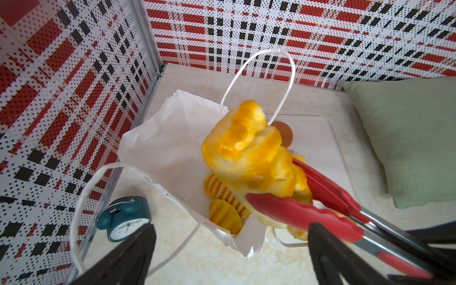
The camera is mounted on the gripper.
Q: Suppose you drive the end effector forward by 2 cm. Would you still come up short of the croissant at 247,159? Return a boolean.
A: True
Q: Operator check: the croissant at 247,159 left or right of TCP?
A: right
